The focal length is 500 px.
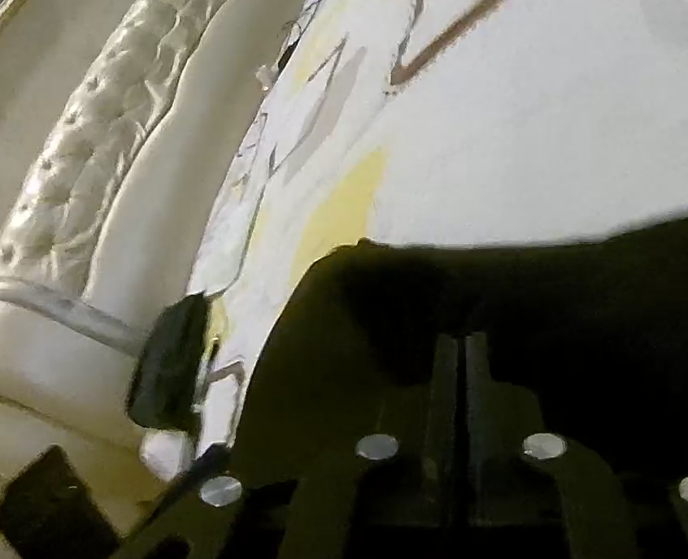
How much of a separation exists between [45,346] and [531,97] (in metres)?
1.160

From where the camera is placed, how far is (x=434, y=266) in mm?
236

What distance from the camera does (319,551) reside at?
0.192 feet

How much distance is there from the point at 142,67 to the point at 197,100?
0.786 ft

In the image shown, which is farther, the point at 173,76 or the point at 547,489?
the point at 173,76

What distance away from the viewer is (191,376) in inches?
33.12

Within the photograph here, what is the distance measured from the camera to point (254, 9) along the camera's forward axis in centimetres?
142.6

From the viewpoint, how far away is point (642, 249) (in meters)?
0.148

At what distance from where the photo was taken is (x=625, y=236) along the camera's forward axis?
0.159 meters

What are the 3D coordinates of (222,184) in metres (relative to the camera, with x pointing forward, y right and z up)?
(1.275, -0.325, 0.238)

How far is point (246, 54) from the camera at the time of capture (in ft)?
4.509

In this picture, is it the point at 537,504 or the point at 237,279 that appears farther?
the point at 237,279

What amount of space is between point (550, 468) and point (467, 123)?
0.920 feet

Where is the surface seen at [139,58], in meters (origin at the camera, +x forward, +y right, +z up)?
(1.343, -0.663, 0.639)

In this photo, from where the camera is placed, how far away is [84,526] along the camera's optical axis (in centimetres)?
28.3

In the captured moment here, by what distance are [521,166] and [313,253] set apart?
0.949 feet

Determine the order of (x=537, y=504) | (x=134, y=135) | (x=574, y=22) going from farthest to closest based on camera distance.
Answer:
(x=134, y=135) → (x=574, y=22) → (x=537, y=504)

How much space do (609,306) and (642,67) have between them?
0.392 ft

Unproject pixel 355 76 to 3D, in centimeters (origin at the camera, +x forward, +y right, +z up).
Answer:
(62.2, 0.8, 26.5)

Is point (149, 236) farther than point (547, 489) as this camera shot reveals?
Yes

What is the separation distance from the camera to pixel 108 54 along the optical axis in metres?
1.347

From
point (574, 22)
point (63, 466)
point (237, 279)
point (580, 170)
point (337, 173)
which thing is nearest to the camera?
point (580, 170)

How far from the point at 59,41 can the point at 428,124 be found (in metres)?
1.723
